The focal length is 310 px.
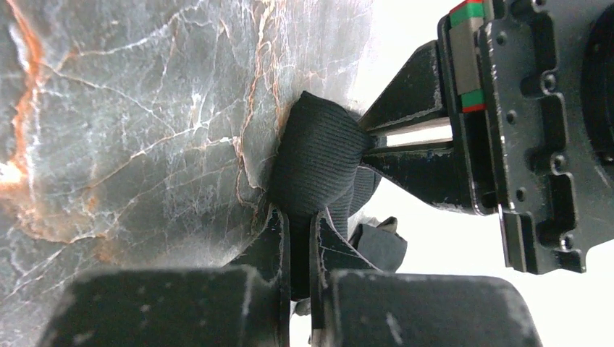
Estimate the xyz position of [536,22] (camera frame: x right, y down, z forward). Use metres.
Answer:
(0.060, -0.039, 0.080)

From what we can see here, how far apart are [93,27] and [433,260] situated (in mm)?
733

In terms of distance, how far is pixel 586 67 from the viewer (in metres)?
0.080

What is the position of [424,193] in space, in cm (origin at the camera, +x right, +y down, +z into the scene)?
(4.3, 0.7, 11.2)

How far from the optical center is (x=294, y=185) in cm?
13.1

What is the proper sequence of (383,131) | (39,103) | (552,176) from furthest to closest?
(383,131) → (552,176) → (39,103)

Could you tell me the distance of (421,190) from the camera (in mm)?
114

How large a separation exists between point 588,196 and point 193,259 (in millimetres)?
128

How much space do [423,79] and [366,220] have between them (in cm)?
28.6

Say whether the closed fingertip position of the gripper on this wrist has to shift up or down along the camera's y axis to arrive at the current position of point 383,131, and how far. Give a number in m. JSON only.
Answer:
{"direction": "up", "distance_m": 0.035}

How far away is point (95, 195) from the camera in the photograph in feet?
0.256

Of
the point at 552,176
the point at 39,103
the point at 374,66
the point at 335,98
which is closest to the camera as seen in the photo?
the point at 39,103

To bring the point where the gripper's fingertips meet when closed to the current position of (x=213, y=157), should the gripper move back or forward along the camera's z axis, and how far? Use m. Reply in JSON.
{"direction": "back", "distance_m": 0.041}

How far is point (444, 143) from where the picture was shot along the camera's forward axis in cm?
10.6

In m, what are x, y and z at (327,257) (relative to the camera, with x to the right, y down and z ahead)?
(0.006, 0.022, 0.083)

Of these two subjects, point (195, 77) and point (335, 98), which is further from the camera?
point (335, 98)

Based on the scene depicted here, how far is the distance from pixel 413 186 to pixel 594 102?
55mm

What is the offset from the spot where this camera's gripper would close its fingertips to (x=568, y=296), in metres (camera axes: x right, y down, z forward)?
(0.496, 0.213, 0.434)

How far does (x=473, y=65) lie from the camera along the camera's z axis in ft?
0.275

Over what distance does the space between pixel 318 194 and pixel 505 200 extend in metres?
0.069

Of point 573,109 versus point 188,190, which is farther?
point 188,190

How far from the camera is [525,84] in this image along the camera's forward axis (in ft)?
0.258

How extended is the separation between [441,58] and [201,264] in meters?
0.116

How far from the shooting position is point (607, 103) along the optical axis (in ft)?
0.252

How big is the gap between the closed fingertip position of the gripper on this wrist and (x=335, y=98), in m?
0.065

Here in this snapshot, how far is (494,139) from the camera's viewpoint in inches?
3.24

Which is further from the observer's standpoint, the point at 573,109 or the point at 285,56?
the point at 285,56
